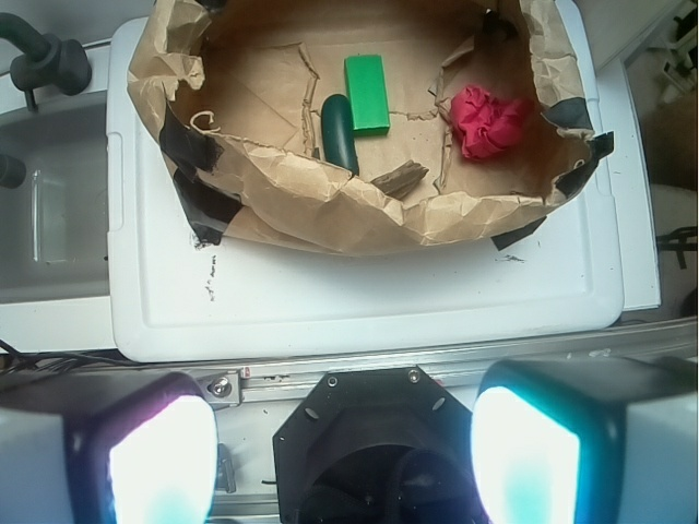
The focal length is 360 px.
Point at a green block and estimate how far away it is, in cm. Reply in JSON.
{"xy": [365, 79], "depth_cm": 27.7}
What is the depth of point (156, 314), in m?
0.283
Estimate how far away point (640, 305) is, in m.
0.269
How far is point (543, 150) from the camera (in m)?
0.231
